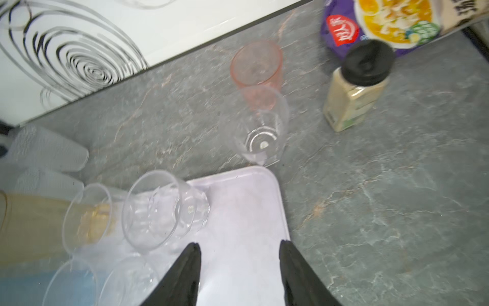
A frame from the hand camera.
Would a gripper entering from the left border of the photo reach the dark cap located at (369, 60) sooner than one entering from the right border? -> no
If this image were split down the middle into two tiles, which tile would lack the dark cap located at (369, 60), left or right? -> left
